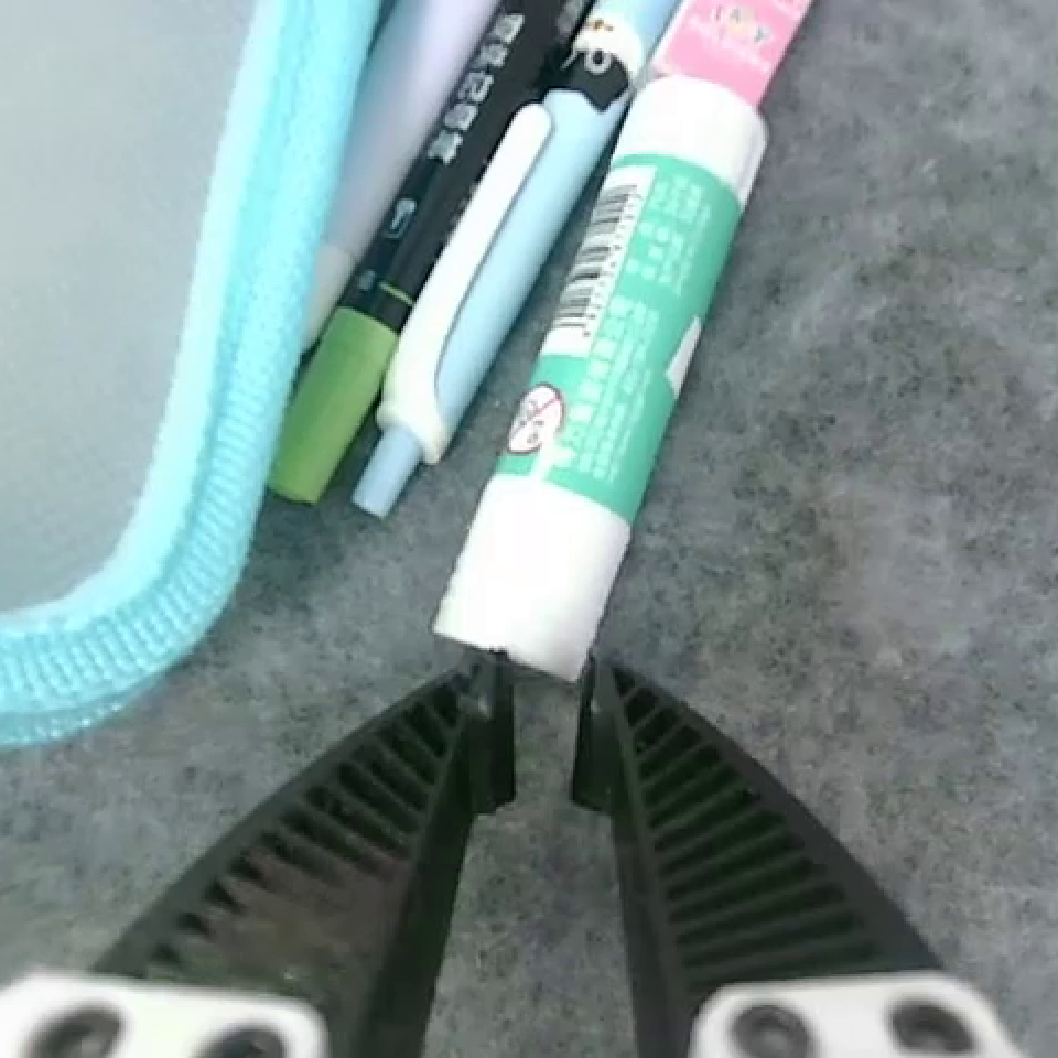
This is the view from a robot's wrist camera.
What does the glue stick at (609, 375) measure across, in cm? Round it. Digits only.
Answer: 2
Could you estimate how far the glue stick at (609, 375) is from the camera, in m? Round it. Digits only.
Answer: 0.13
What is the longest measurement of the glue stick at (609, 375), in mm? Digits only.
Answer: 83
